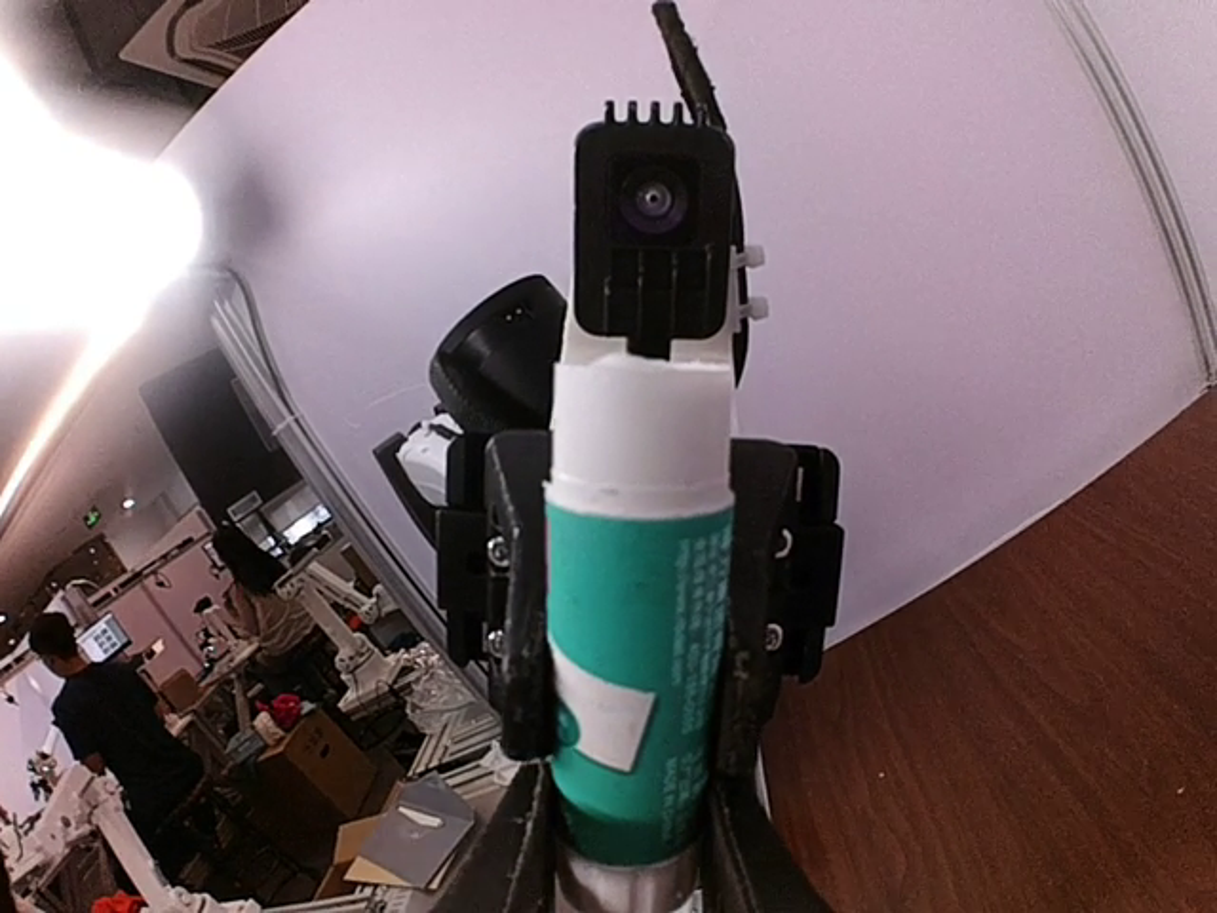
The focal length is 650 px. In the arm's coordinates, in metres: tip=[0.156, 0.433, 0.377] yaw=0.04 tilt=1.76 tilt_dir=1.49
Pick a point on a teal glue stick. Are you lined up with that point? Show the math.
Teal glue stick: pixel (639, 499)
Going straight down, the gripper lands at: (628, 798)
Offset right in the picture ≈ 0.030 m
Offset up in the picture ≈ -0.011 m (measured in the arm's xy plane; from this camera angle, the point appears above the landing spot)
Picture right, in the arm's axes = (cos(yaw), sin(yaw)) = (cos(0.04), sin(0.04)) = (0.999, 0.040)
Picture up, in the arm's axes = (-sin(yaw), cos(yaw)) = (-0.040, 0.999)
Move = offset right · picture right + offset up · picture up = 0.030 · (0.999, 0.040) + (-0.011) · (-0.040, 0.999) = (0.030, -0.010) m
Target = tip + move = (0.156, 0.433) + (0.030, -0.010) = (0.186, 0.423) m
Length of the move = √(0.030² + (-0.010)²) = 0.032 m
Lined up (within 0.02 m)? 0.032 ≥ 0.02, so no
